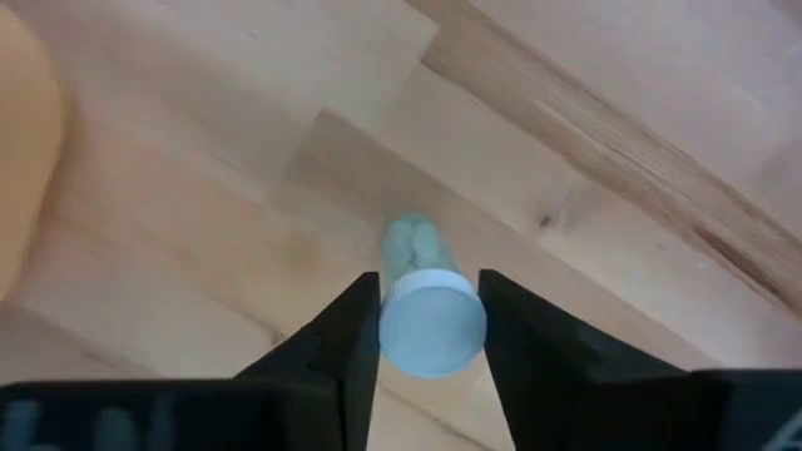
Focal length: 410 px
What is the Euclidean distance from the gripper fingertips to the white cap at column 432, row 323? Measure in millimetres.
13 millimetres.
